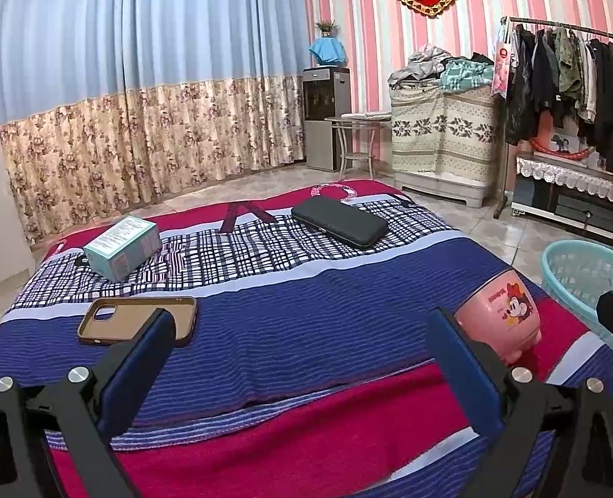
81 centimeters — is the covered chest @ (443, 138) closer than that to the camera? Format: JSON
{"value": false}
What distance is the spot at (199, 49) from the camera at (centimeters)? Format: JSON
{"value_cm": 204.1}
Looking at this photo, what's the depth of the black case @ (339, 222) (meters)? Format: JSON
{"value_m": 0.478}
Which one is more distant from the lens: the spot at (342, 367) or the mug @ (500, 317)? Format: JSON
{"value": "spot at (342, 367)"}
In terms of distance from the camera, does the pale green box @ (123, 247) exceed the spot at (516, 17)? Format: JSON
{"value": false}
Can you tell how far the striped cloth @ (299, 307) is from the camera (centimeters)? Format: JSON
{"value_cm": 33.7}
